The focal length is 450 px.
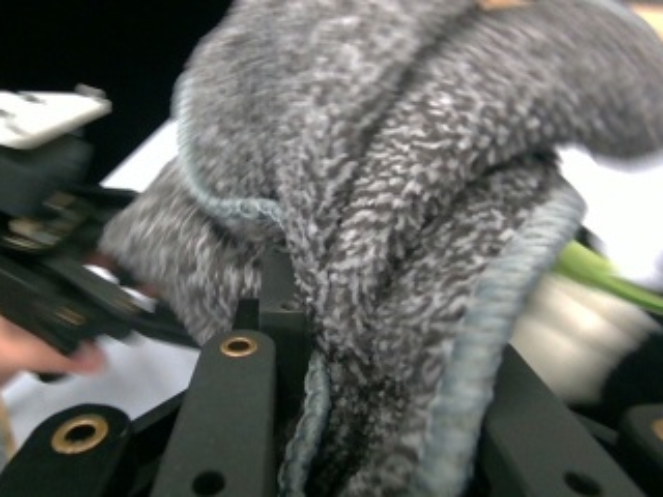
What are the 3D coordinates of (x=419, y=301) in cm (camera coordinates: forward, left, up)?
(6.8, -1.3, -0.8)

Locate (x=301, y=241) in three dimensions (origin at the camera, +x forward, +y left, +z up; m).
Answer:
(0.077, 0.005, 0.001)

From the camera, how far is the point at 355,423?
0.07 m

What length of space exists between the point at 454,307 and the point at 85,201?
221mm

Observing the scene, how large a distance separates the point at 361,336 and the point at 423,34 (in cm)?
4.8

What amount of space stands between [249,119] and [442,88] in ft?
0.13

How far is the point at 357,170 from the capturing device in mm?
72

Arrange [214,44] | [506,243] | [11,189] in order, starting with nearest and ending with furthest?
1. [506,243]
2. [214,44]
3. [11,189]

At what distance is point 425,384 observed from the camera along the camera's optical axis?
2.53 inches

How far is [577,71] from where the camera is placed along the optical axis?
6.7 centimetres

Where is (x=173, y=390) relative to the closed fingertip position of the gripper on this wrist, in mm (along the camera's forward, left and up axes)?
(190, 109, -92)

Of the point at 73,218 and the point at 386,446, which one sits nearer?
the point at 386,446

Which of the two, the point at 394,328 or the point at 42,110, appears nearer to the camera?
the point at 394,328

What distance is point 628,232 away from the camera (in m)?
0.26

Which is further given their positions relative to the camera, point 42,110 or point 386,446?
point 42,110

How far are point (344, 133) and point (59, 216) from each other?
0.634ft

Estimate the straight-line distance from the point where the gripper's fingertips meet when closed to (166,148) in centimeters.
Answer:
40.7

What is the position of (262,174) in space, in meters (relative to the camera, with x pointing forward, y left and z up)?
(0.089, 0.014, 0.015)

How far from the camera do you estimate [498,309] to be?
64 mm

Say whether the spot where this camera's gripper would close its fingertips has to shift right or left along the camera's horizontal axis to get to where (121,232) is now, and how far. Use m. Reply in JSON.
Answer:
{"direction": "left", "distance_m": 0.053}

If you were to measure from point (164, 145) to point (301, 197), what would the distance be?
439 millimetres

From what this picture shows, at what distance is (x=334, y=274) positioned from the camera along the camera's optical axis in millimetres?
72

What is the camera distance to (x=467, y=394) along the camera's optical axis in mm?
63

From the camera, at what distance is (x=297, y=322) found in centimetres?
7.8

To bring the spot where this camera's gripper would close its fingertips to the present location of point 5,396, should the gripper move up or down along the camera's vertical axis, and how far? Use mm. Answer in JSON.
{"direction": "down", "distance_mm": 120}

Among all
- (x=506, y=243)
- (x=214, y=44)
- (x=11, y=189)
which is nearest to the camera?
(x=506, y=243)
